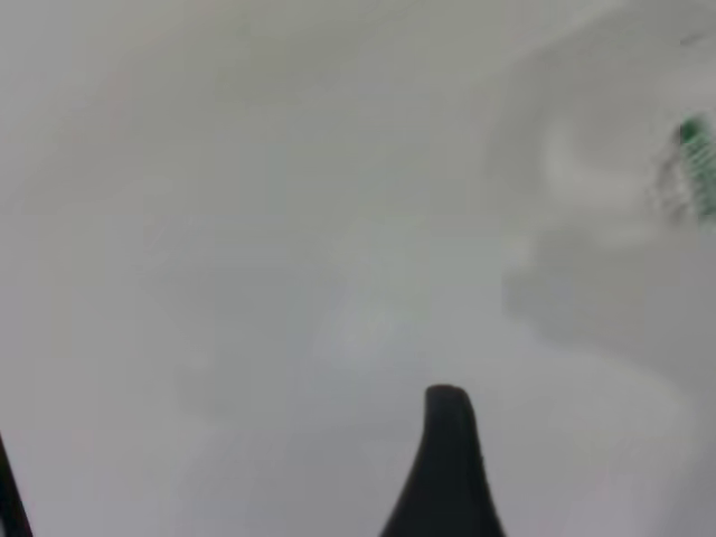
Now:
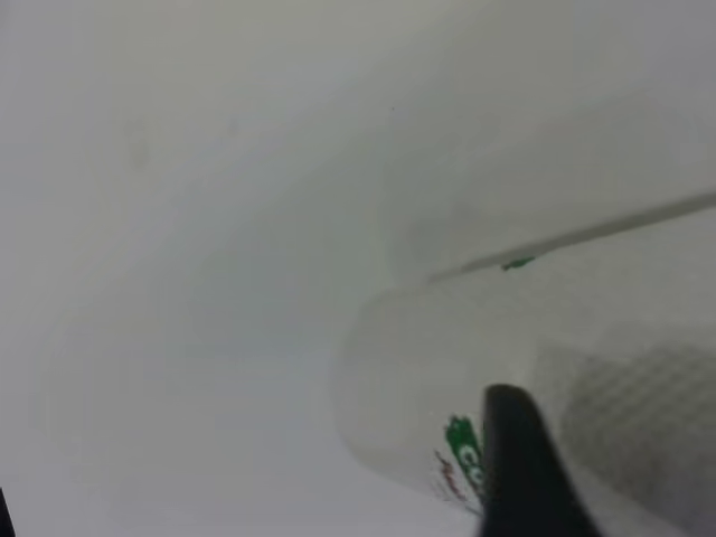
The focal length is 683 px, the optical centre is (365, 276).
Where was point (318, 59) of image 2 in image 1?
out of view
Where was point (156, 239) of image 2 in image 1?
[253, 100]
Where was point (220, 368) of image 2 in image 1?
[317, 208]
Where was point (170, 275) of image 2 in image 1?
[266, 131]
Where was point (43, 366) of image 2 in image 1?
[73, 239]
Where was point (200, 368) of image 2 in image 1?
[292, 212]
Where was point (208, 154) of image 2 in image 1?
[327, 21]
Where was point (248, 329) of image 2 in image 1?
[354, 170]
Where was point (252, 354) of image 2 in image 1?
[355, 190]
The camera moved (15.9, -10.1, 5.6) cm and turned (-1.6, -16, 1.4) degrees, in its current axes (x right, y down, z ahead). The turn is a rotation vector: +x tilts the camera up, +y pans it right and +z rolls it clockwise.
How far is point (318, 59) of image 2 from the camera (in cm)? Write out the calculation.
Same point in image 1: out of view, so can't triangulate
Depth by eye ≈ 27.3 cm
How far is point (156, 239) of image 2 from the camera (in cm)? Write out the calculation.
Same point in image 1: (253, 100)
Lens distortion: small
Corrected for the turn = (253, 100) rotated by (1.6, 16, -1.4) degrees = (440, 81)
Parallax in x = 440 - 156 = 284 px
Pixels from centre = 440 - 365 = 75 px
Depth = (focal length * move right - pixels from centre * move ahead) / parallax = (683 * 15.9 - 75 * 5.6) / 284 = (10859.7 - 420) / 284 = 10439.7 / 284 = 36.8 cm
